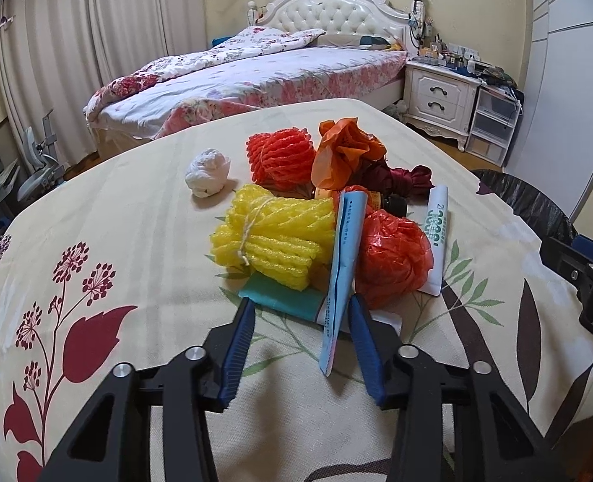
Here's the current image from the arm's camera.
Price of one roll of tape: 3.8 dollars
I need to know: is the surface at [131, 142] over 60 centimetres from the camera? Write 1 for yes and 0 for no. 1
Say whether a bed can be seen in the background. Yes, it can.
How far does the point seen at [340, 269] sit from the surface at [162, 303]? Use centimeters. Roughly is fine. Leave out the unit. 12
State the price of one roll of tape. One roll of tape costs 3.8 dollars.
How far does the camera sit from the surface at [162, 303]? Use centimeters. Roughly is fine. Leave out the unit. 15
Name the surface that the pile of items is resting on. A table with a plant-print cover
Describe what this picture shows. A pile of colourful foam netting, crumpled plastic bags and tubes or packets lies on a patterned table cover in a bedroom, with gripper fingers in the foreground.
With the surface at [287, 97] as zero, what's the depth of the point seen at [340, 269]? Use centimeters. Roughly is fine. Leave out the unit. -63
